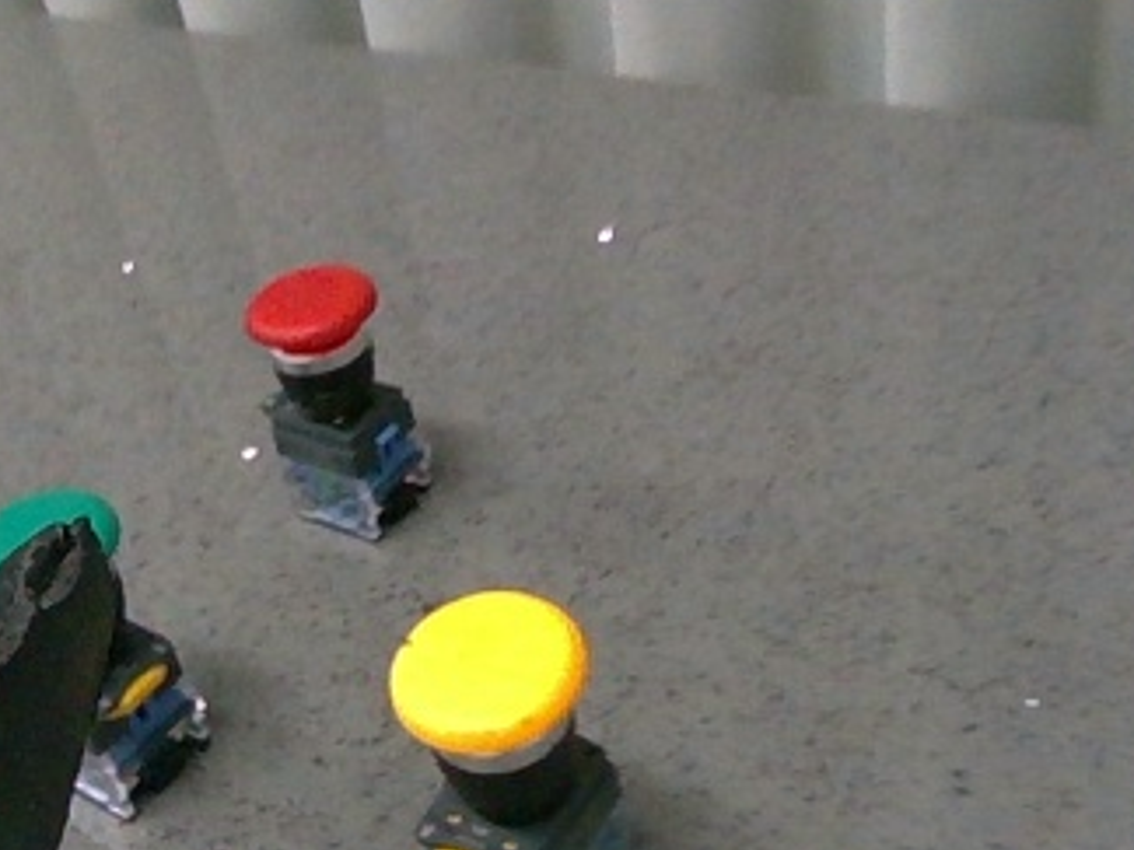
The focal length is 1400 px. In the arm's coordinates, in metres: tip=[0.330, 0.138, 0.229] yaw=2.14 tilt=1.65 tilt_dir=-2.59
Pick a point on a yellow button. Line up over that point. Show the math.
Yellow button: at (488, 673)
Going straight down, the gripper lands: below the picture
Error right in the picture ≈ -0.032 m
Error up in the picture ≈ 0.131 m
Picture right, in the arm's axes = (cos(yaw), sin(yaw)) = (cos(2.14), sin(2.14)) = (-0.539, 0.842)
Picture up, in the arm's axes = (-sin(yaw), cos(yaw)) = (-0.842, -0.539)
Move = error right × picture right + error up × picture up = -0.032 × (-0.539, 0.842) + 0.131 × (-0.842, -0.539) = (-0.093, -0.098) m
Goal = tip + move = (0.330, 0.138) + (-0.093, -0.098) = (0.237, 0.040) m
Distance to move = √((-0.093)² + (-0.098)²) = 0.135 m
Lined up already (within 0.02 m)? 0.135 ≥ 0.02, so no
